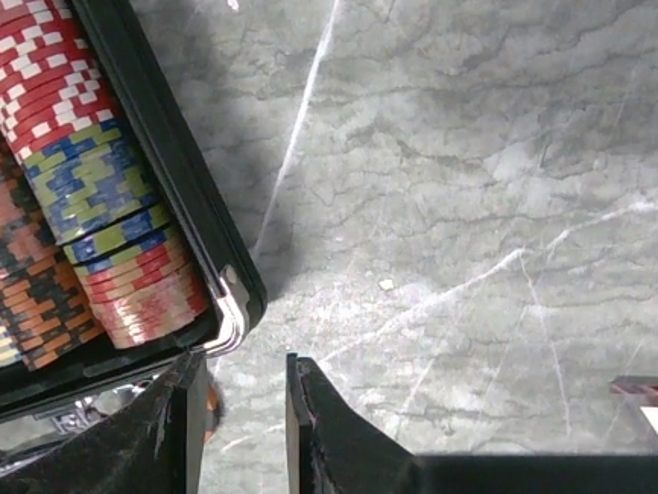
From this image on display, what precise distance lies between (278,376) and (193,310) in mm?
57

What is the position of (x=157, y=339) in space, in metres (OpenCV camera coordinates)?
(-0.059, 0.032, 0.222)

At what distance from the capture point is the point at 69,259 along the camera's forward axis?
21.6 cm

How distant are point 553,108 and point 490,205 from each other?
0.113 ft

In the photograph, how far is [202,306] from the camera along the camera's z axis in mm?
220

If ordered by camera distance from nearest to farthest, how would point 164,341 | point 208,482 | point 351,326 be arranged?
point 164,341 → point 351,326 → point 208,482

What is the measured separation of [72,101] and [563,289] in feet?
0.55

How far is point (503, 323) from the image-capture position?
228 millimetres

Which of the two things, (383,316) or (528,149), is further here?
(383,316)

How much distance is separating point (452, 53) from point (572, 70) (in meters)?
0.04

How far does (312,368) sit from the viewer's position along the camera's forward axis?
13.1cm

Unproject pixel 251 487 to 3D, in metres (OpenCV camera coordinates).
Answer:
(-0.034, 0.105, 0.280)

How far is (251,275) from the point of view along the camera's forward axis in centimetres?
23.1

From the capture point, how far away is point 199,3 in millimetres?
224

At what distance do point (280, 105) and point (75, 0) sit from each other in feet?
0.24

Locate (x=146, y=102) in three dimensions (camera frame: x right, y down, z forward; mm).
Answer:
(-58, -46, 209)

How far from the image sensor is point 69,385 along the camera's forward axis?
0.25m

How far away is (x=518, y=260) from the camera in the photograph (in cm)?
22.0

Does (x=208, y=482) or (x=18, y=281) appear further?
(x=208, y=482)

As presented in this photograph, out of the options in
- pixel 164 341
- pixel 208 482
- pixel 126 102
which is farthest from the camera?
pixel 208 482

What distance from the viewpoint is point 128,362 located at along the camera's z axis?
226mm

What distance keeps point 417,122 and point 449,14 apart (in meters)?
0.03

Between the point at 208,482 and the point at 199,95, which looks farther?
the point at 208,482
